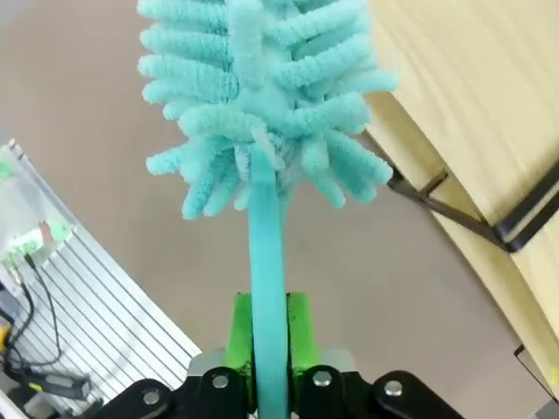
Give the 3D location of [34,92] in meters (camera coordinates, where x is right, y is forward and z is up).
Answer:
(-0.398, 0.591, 0.195)

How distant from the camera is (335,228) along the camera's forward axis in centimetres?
61.5

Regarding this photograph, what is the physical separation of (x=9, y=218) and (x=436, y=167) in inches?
27.86

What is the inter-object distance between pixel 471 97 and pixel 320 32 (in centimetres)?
17.8

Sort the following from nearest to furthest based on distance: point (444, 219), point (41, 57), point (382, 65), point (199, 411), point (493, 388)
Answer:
point (199, 411) → point (382, 65) → point (444, 219) → point (41, 57) → point (493, 388)

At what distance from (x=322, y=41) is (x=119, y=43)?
1.837ft

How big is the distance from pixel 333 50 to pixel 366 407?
0.098 meters

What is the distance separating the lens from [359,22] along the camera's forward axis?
0.386 feet

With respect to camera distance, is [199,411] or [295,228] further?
[295,228]

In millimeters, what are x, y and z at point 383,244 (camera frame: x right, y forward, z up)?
(156, 617, -52)

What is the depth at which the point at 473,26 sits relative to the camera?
242 millimetres

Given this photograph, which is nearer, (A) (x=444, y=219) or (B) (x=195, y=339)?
(A) (x=444, y=219)

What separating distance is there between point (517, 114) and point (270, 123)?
0.699 feet

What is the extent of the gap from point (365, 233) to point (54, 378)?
2.504 feet

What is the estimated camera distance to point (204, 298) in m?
0.640

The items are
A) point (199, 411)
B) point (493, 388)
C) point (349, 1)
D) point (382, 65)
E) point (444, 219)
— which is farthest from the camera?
point (493, 388)

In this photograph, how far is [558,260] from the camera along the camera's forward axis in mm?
266

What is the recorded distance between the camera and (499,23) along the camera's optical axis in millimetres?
241

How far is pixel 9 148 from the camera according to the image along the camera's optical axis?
75.0cm

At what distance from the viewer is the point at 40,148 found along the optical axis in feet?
1.990

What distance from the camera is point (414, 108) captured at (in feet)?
0.831

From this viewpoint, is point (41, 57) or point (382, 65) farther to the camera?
point (41, 57)

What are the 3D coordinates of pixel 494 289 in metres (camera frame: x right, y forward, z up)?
(0.259, 0.457, -0.094)
